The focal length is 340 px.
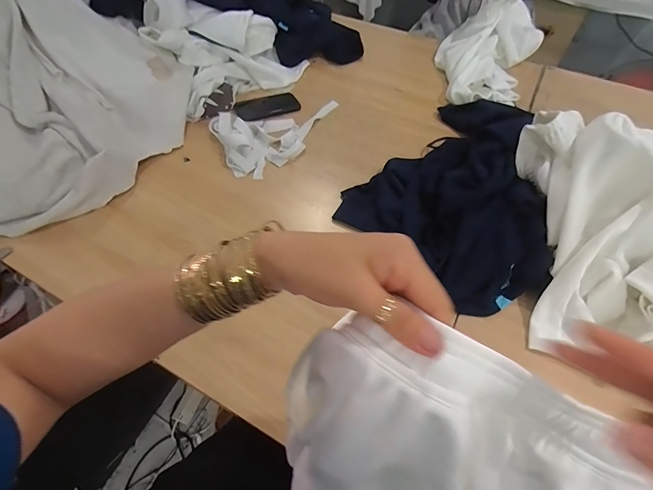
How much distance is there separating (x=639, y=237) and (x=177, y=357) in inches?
25.53

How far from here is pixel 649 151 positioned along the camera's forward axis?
43.2 centimetres

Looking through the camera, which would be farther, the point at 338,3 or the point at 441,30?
the point at 338,3

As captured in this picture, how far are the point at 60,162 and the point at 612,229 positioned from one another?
2.835ft

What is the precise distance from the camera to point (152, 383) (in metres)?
1.06

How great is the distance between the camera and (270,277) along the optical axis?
22.7 centimetres

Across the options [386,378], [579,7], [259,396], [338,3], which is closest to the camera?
[386,378]

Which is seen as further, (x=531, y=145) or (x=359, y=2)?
(x=359, y=2)

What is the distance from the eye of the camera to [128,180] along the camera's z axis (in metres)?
0.65

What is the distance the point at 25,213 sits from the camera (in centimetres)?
62.1

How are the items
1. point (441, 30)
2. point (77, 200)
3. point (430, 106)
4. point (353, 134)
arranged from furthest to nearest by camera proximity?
point (441, 30) → point (430, 106) → point (353, 134) → point (77, 200)

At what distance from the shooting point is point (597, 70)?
2178 mm

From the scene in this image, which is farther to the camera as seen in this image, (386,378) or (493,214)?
(493,214)

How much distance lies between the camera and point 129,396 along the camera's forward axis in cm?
102.2

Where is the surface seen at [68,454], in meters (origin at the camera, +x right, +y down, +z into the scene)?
(-0.700, 0.567, 0.933)

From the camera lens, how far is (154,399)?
3.573ft

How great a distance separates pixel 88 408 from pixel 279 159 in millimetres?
864

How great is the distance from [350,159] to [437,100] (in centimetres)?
34.0

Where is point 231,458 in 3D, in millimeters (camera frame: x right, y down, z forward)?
(-126, 283, 456)

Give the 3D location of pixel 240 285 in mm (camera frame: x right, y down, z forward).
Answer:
(-57, 27, 228)

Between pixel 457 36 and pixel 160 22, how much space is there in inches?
31.00

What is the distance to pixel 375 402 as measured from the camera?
0.21m

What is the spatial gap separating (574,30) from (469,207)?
1.72m
